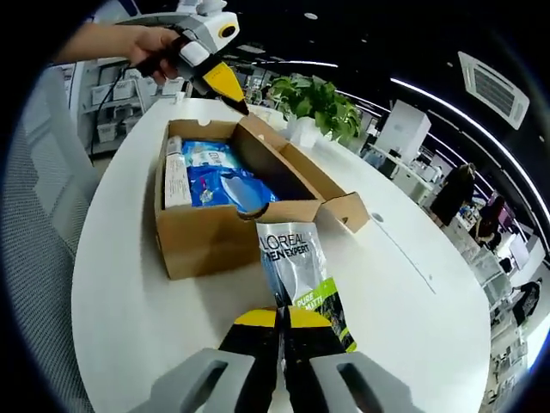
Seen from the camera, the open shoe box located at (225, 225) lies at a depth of 5.5in.
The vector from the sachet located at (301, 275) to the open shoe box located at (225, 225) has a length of 2.8in.
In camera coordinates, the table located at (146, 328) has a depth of 4.2in.
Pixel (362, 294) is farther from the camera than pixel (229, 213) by 3.6in.
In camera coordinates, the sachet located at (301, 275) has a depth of 4.8in.
